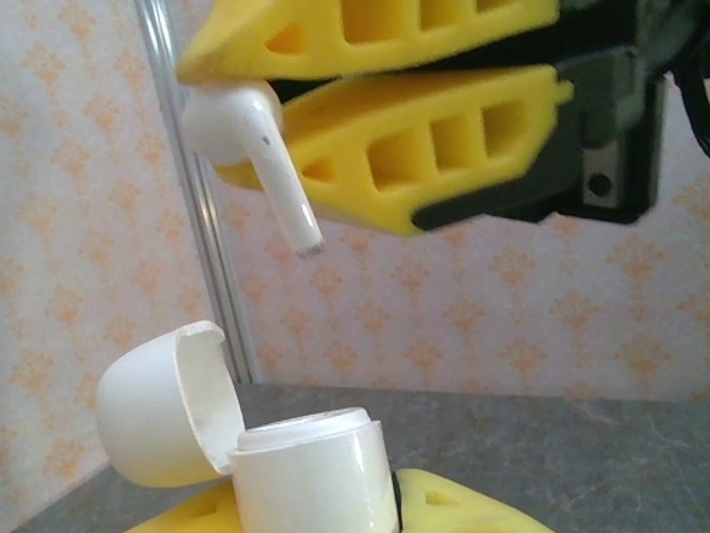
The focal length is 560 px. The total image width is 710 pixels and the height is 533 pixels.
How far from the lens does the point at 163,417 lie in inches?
2.73

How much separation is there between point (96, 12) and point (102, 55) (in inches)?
2.37

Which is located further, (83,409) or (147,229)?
(147,229)

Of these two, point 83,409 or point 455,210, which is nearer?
point 455,210

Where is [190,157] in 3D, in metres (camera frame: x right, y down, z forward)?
(-0.266, -0.175, 0.902)

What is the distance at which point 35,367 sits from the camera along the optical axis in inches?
26.38

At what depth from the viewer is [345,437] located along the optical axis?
0.067 meters

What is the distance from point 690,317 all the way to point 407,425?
352 millimetres

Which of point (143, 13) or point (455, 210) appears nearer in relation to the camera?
point (455, 210)

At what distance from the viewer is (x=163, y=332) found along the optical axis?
2.819 feet

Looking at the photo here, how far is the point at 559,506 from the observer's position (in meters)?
0.502

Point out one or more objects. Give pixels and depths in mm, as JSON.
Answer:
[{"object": "white earbud", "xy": [243, 127], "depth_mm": 87}, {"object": "white charging case", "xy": [313, 517], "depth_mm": 63}]

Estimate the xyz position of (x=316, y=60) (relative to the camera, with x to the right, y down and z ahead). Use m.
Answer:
(-0.006, -0.032, 0.090)

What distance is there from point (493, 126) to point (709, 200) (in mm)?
632

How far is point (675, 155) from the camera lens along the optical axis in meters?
0.638

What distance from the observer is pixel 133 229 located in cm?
82.5

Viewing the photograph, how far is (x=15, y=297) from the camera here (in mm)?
659

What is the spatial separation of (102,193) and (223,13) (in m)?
0.770
